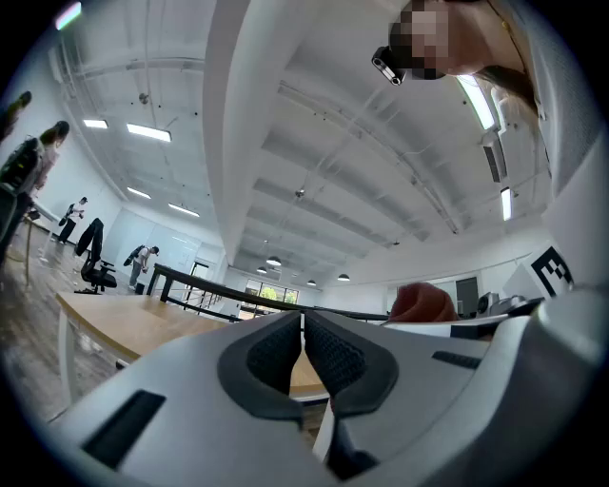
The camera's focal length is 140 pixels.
closer to viewer the spot at pixel (386, 121) vs the spot at pixel (189, 179):
The spot at pixel (386, 121).
range to the spot at pixel (283, 174):
3.4 metres.
the spot at pixel (349, 142) depth:
2.3 metres.
the spot at pixel (207, 289) distance from viewpoint:
1.1 metres.
distance from camera to the spot at pixel (400, 204):
3.4 metres.
distance camera to the spot at pixel (408, 185):
2.8 metres.
line length the spot at pixel (386, 121) to the spot at pixel (349, 142):
0.8 metres.
straight-line distance the spot at pixel (400, 204) to the spot at pixel (189, 179):
6.3 metres.
